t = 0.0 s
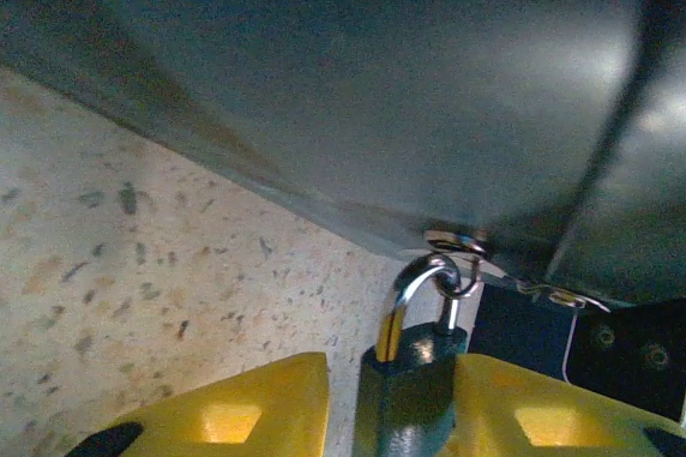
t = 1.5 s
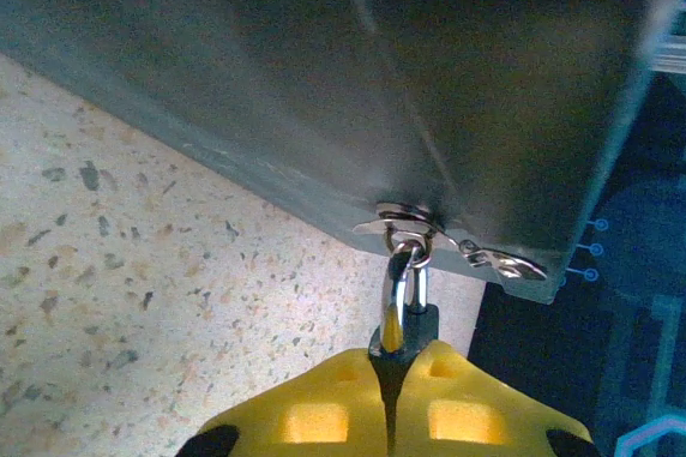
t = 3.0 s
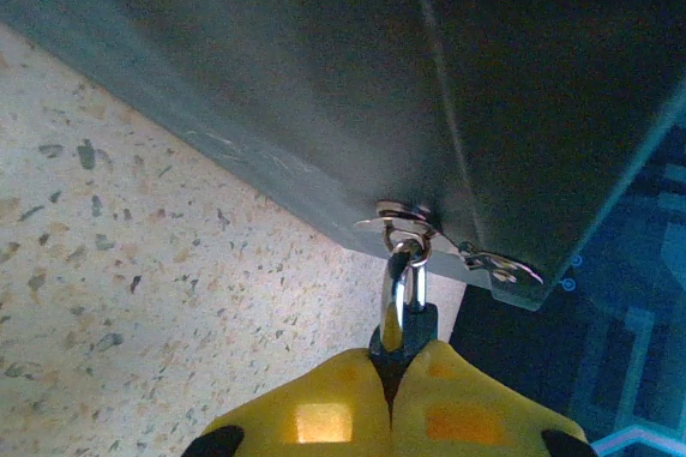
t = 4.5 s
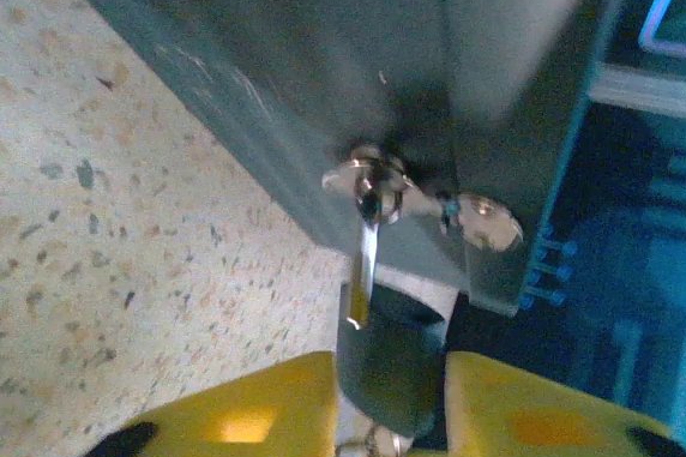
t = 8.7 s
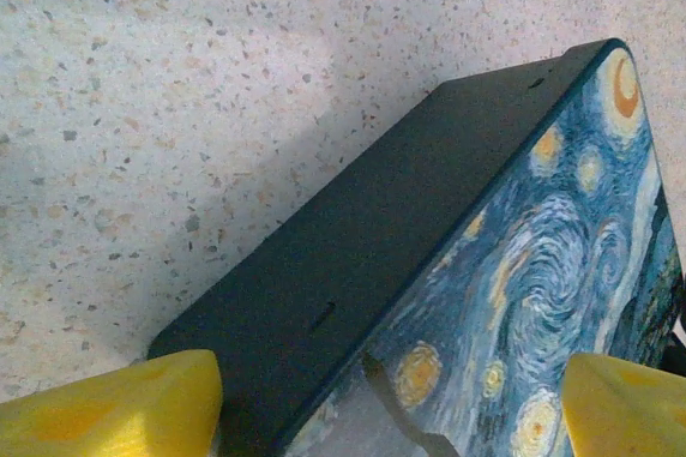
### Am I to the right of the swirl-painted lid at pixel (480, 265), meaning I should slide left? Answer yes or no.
No

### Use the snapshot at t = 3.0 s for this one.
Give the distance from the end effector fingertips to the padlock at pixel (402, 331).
0.009m

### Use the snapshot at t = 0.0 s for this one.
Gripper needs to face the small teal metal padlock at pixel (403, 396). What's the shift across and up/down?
Right 0.003m / down 0.004m

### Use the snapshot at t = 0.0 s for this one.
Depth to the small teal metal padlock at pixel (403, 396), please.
0.094m

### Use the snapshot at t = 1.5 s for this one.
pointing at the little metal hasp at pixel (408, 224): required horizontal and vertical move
Right 0.004m / up 0.023m

